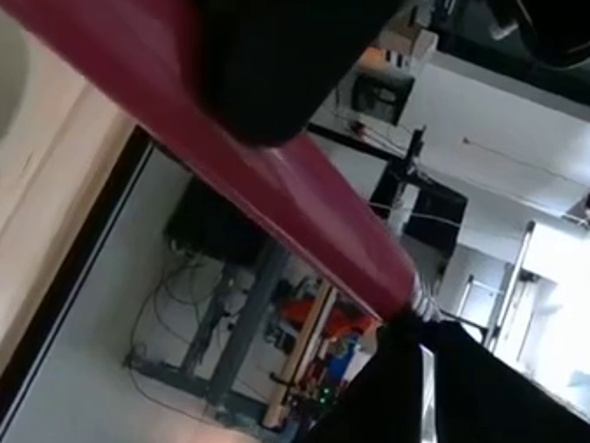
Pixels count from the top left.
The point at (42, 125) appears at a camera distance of 441 mm.
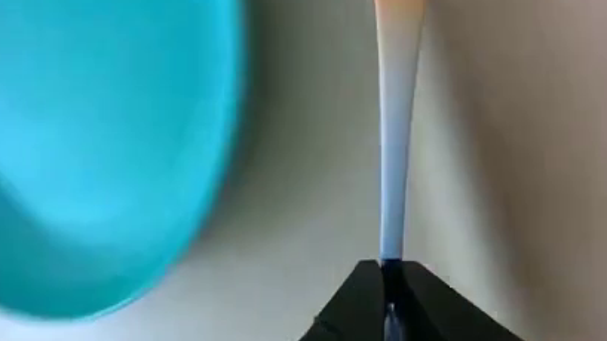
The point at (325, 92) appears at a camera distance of 205 mm.
